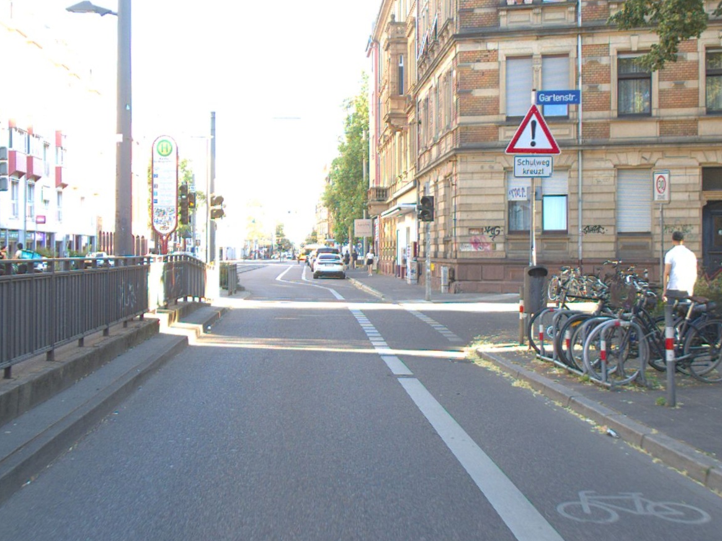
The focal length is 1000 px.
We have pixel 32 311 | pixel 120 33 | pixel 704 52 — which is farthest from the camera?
pixel 704 52

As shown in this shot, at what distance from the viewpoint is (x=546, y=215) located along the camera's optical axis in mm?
34489

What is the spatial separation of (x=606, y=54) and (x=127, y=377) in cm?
2601

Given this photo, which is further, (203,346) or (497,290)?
(497,290)

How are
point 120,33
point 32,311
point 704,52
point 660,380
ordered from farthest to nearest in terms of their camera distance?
point 704,52 → point 120,33 → point 660,380 → point 32,311

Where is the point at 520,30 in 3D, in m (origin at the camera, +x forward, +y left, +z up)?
(33.84, -5.38, 7.75)

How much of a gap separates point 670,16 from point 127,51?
1049cm

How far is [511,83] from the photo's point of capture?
34.0 meters

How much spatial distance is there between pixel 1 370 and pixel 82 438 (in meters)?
0.83

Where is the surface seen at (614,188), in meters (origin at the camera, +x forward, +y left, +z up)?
(33.25, -8.36, 2.60)

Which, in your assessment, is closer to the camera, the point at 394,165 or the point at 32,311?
the point at 32,311

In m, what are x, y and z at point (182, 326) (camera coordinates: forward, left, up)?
(17.89, 3.21, -0.95)

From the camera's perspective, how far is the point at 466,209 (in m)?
34.3

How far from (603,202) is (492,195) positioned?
3.66 metres

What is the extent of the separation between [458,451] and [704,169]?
91.2 ft

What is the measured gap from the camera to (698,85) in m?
32.7

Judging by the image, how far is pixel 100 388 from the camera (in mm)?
9949

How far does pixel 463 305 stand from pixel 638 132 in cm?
956

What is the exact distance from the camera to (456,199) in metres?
35.1

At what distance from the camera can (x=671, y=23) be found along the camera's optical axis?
19.2 meters

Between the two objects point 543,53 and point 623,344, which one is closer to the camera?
point 623,344

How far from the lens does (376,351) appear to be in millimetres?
15937

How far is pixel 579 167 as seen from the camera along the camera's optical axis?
33.5 m
